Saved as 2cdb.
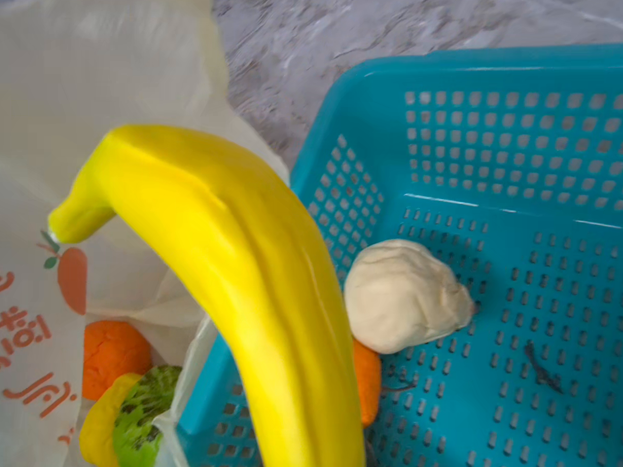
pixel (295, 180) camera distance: 9.0 inches
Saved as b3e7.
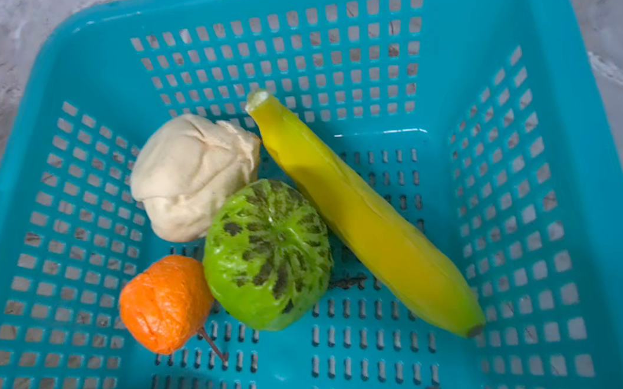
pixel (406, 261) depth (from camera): 8.0 inches
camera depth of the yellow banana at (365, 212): 8.9 inches
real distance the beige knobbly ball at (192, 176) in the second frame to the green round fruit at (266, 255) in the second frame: 2.6 inches
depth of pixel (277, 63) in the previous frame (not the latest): 18.6 inches
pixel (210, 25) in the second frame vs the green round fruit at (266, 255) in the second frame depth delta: 1.1 inches
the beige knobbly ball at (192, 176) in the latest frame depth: 8.5 inches
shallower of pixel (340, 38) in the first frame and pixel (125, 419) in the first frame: pixel (125, 419) in the first frame
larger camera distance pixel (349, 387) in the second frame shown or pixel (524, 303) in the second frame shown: pixel (349, 387) in the second frame shown
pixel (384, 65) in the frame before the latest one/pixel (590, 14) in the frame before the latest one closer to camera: pixel (384, 65) in the frame before the latest one
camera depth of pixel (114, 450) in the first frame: 8.4 inches
